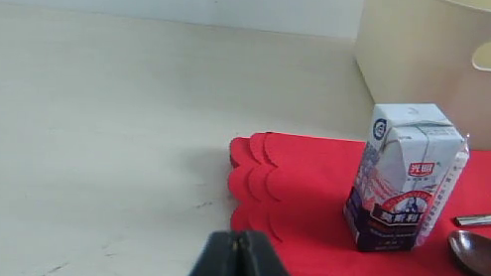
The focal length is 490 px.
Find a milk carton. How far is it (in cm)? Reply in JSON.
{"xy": [414, 146], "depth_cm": 29.3}
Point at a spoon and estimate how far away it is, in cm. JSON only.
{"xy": [489, 258], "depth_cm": 35.1}
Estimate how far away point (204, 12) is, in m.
0.672
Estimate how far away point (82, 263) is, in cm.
33.2
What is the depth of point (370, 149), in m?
0.330
